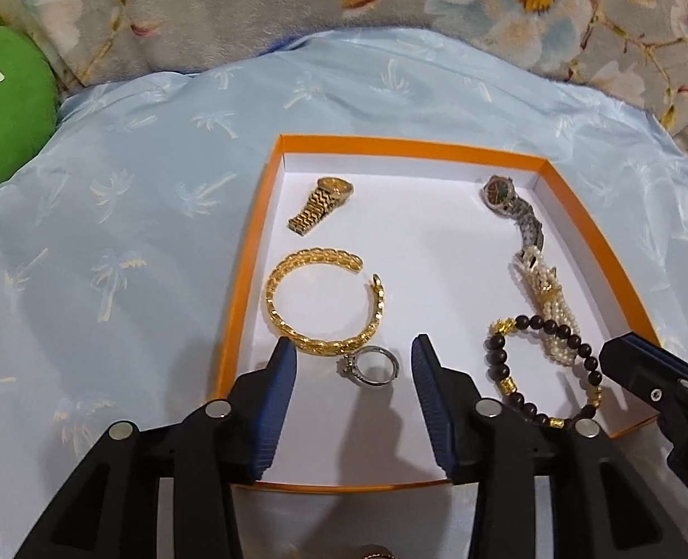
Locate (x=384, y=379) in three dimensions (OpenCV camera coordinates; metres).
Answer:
(0.017, 0.044, 0.144)

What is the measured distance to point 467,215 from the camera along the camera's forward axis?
0.711ft

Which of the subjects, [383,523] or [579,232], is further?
[579,232]

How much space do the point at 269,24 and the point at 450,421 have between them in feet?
1.34

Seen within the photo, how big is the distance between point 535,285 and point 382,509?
14.1cm

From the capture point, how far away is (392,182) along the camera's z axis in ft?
0.76

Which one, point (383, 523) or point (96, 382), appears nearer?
point (383, 523)

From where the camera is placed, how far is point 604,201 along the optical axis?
243 mm

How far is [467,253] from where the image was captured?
19.5 centimetres

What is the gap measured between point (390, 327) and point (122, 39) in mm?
436

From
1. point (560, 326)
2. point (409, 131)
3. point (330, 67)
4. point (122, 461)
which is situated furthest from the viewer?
point (330, 67)

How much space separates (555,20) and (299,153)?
36.7cm

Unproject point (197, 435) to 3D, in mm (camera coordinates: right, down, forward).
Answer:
(-33, 36, 67)

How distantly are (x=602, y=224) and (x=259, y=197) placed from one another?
26.5cm

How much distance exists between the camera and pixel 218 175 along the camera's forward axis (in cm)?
22.1

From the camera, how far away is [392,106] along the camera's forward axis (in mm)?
274

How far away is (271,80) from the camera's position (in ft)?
0.96

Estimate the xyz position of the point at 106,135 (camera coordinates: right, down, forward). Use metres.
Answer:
(-0.218, -0.126, 0.235)

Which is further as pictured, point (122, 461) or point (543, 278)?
point (543, 278)

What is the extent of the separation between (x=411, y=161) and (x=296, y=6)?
244 millimetres

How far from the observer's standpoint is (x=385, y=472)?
118mm

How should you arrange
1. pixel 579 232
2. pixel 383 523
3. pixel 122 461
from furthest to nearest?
pixel 579 232, pixel 383 523, pixel 122 461

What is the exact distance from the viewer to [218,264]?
0.18 m
